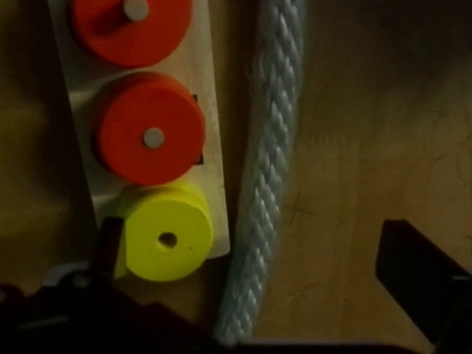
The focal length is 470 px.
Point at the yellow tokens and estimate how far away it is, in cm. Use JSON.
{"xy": [166, 214], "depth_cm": 17.2}
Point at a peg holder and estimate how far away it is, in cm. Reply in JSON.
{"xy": [84, 91], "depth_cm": 16.9}
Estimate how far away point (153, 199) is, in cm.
17.0
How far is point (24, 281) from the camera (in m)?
0.21
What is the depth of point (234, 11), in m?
0.18
